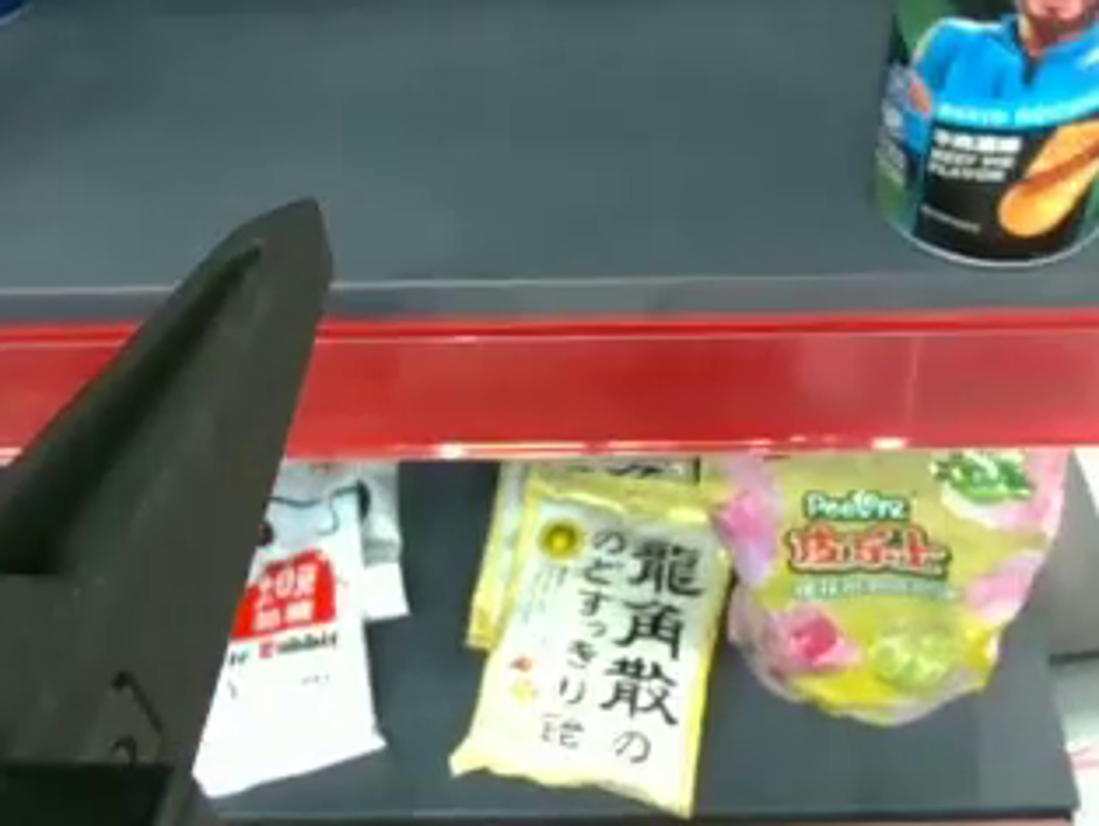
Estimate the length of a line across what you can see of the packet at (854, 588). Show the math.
True size: about 14.9 cm
Edge pixels: (740, 588), (1030, 588)
Size in pixels = 1030 - 740 = 290 px
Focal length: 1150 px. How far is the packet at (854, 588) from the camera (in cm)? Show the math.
Depth = focal length * true size / size in pixels = 1150 * 14.9 / 290 = 59.1 cm
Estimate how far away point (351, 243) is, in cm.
30.9
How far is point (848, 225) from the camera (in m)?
0.310
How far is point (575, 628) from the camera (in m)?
0.674
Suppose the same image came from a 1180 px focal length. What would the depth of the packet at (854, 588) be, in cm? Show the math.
Depth = focal length * true size / size in pixels = 1180 * 14.9 / 290 = 60.6 cm
